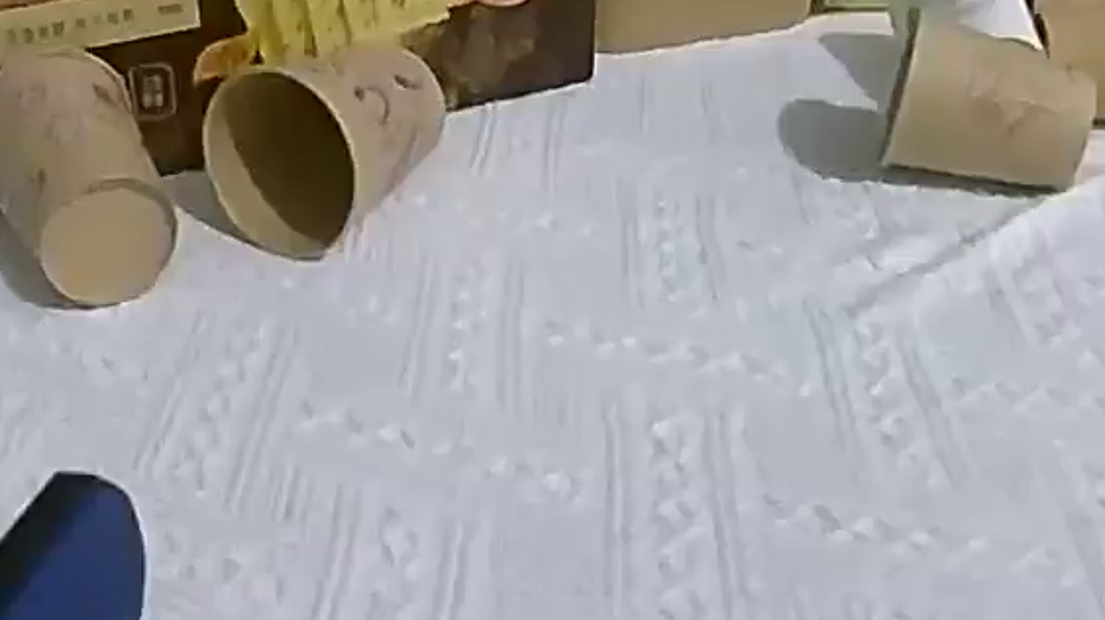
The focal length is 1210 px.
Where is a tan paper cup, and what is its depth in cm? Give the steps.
Location: (303, 146)
Opposite edges: (228, 215), (397, 46)
Apparent size = √((397 − 228)² + (215 − 46)²) = 239 px
True size ≈ 9.8 cm
Distance from the camera = focal length × true size / apparent size = 1210 × 9.8 / 239 = 49.6 cm
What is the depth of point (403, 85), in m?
0.480
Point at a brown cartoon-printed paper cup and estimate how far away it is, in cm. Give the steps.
Location: (990, 110)
Opposite edges: (972, 178), (1013, 41)
Apparent size = √((1013 − 972)² + (178 − 41)²) = 143 px
True size ≈ 6.2 cm
Distance from the camera = focal length × true size / apparent size = 1210 × 6.2 / 143 = 52.5 cm
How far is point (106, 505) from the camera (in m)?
0.096
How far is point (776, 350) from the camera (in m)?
0.415
